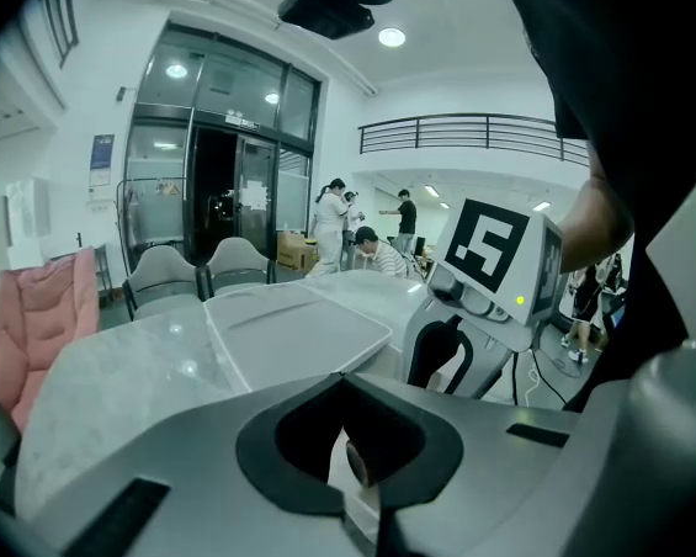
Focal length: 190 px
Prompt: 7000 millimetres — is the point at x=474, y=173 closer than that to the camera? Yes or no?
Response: yes

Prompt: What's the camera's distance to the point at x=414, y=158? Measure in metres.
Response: about 3.930 metres

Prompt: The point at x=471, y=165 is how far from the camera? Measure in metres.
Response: about 3.212 metres

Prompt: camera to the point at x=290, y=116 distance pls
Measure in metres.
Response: about 3.328 metres

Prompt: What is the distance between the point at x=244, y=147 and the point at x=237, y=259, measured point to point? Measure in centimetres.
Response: about 287.5 centimetres

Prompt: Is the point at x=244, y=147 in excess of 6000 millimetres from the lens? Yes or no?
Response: no

